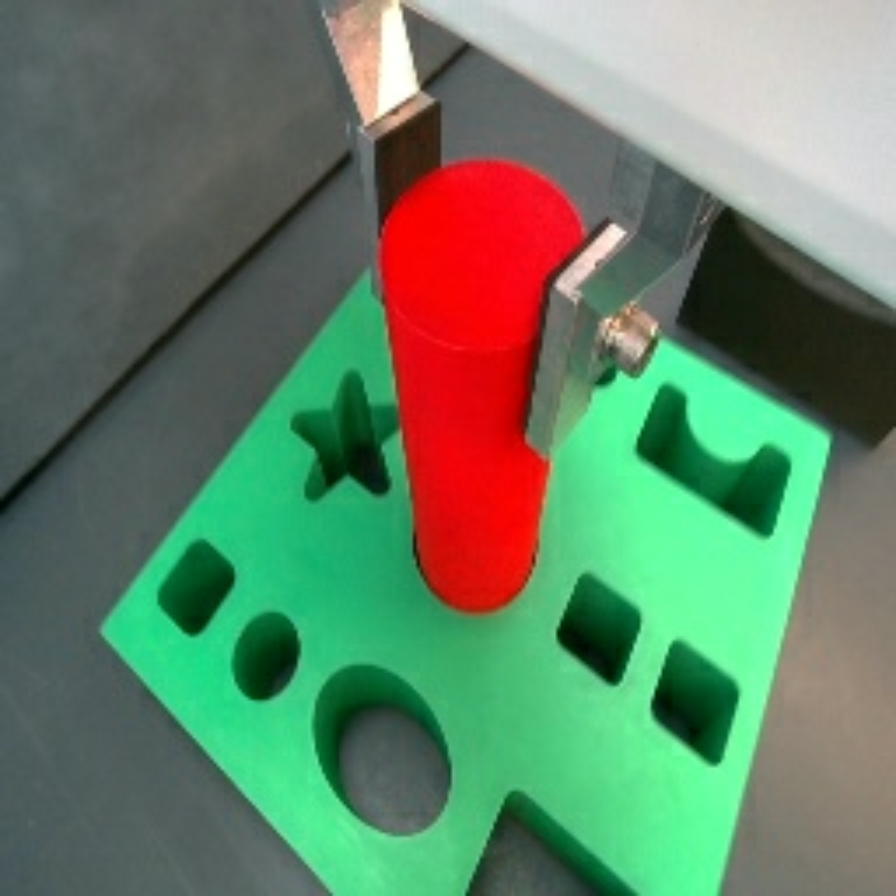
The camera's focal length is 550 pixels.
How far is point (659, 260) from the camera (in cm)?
10.9
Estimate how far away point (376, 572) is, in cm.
22.6
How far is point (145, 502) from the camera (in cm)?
29.9
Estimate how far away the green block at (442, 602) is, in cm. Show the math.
Real size ≈ 24.5 cm
Edge pixels: (170, 536), (769, 682)
Apparent size = √((769 − 170)² + (682 − 536)²) = 617 px
Depth = focal length × real size / apparent size = 550 × 24.5 / 617 = 21.8 cm
